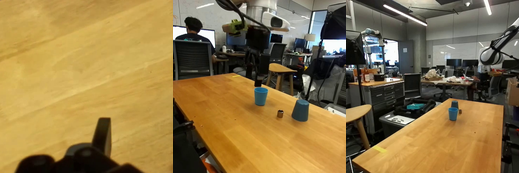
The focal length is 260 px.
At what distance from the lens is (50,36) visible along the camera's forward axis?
349 millimetres

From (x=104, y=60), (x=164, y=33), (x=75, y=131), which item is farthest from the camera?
(x=75, y=131)

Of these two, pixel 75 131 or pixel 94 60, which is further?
pixel 75 131

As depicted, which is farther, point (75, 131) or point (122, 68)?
point (75, 131)

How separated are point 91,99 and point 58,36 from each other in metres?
0.094

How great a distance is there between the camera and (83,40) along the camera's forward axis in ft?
1.125

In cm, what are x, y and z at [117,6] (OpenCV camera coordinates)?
(3.9, -10.0, 32.6)

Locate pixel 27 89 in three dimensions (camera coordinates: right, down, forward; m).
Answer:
(-0.078, 0.004, 0.371)

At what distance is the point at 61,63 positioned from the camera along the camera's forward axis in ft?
1.164

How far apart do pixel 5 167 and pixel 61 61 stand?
0.606 feet

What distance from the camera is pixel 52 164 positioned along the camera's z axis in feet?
0.355

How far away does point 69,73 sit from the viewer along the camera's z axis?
14.04 inches

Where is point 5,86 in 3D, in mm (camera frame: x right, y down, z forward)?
(-106, 0, 375)

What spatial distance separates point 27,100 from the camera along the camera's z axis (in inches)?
14.78

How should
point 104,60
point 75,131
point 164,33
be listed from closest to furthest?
1. point 164,33
2. point 104,60
3. point 75,131

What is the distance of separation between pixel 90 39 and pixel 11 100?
0.139 metres

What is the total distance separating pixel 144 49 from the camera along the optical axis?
0.332 meters

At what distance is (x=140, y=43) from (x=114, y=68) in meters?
0.047

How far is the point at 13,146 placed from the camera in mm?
396

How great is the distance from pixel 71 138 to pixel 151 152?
0.388 feet

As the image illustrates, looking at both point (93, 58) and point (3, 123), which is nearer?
point (93, 58)

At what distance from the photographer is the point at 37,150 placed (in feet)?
1.286

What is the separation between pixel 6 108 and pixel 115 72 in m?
0.160
